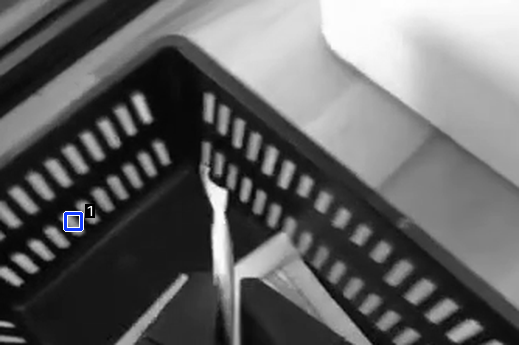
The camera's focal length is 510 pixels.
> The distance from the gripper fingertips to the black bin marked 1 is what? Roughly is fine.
About 8 cm
